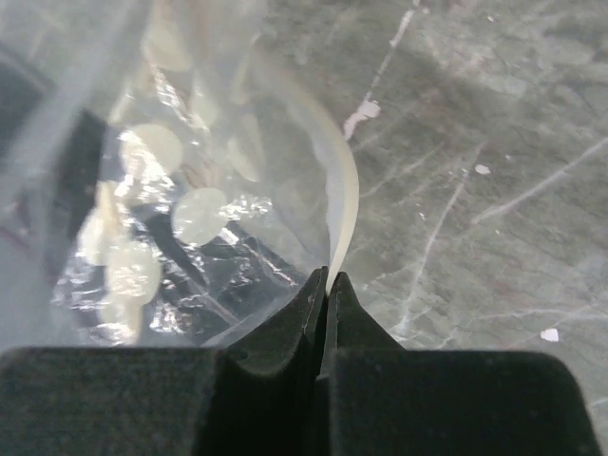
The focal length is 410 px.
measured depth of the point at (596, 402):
225 mm
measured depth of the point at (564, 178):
210 mm
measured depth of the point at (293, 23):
273 mm
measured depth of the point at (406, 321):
277 mm
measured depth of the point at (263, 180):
312 mm
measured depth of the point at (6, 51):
433 mm
